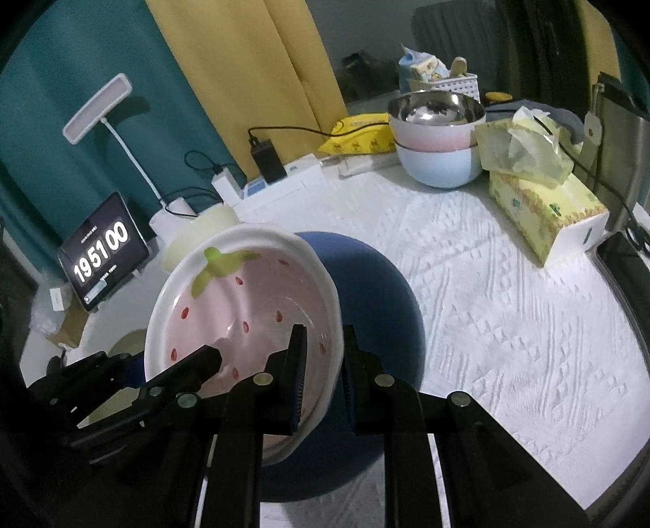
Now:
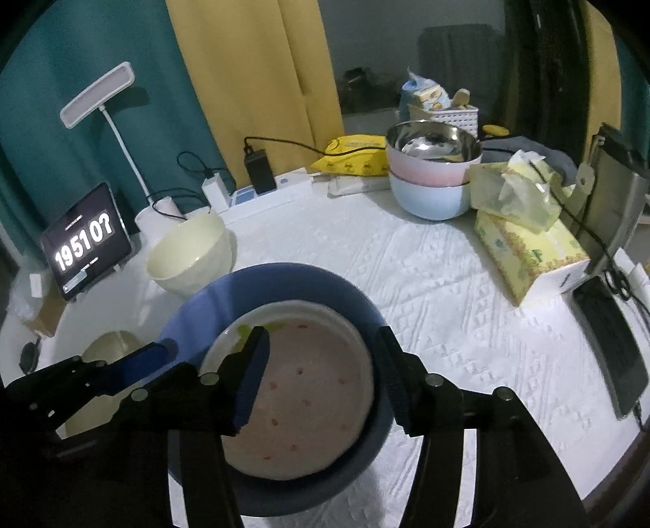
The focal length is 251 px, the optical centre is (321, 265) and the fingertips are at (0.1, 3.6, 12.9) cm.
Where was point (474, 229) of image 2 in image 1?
[489, 193]
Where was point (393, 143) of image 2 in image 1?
[396, 115]
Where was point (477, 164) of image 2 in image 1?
[482, 123]
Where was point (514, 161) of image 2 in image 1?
[519, 117]
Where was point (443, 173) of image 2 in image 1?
[449, 137]
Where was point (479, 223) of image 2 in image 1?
[493, 186]
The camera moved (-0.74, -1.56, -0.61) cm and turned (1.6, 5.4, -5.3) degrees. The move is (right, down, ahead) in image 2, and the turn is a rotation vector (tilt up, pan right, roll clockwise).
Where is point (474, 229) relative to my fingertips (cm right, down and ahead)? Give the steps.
Same point in image 1: (489, 193)
Lens distortion: too large to triangulate
Estimated depth ≈ 25.8 cm
Right of the camera ≈ 18.3 cm
Down from the camera ≈ -4.3 cm
Offset = (right, down, depth) − fingertips = (18.3, -4.3, 25.8) − (0.1, 3.6, 12.9) = (18.2, -7.9, 12.9) cm
Between the fingers? no
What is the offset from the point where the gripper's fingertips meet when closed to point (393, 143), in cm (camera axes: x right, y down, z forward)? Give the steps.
Same point in image 1: (396, 115)
Lens distortion: too large to triangulate
Estimated depth ≈ 26.5 cm
Right of the camera ≈ 8.6 cm
Down from the camera ≈ -14.5 cm
Offset = (right, down, depth) − fingertips = (8.6, -14.5, 26.5) − (0.1, 3.6, 12.9) = (8.5, -18.1, 13.6) cm
Between the fingers? no
